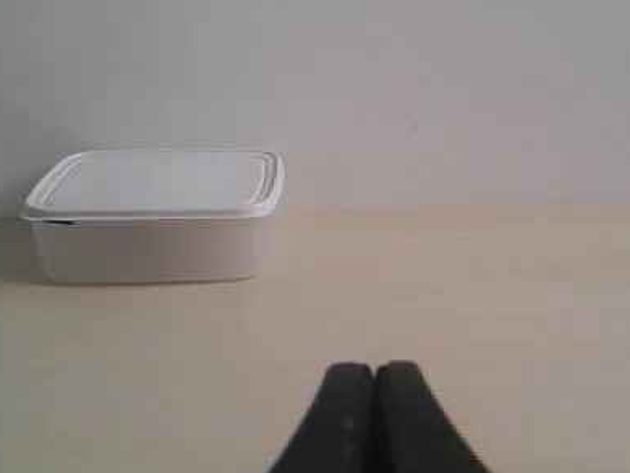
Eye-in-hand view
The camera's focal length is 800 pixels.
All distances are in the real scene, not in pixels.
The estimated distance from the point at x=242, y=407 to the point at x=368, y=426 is 16 in.
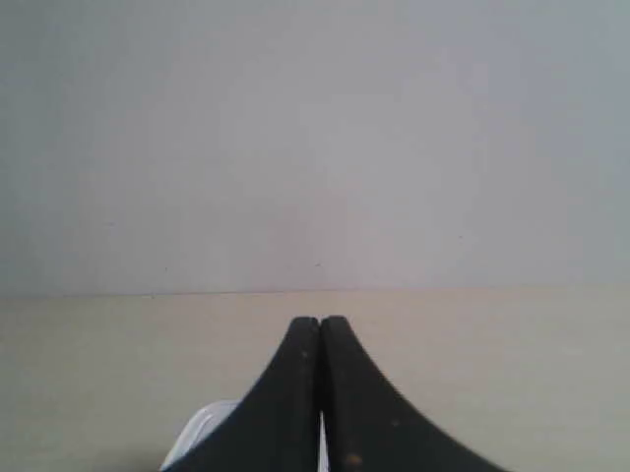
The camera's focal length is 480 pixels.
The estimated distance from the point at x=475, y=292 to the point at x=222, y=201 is 15 in.
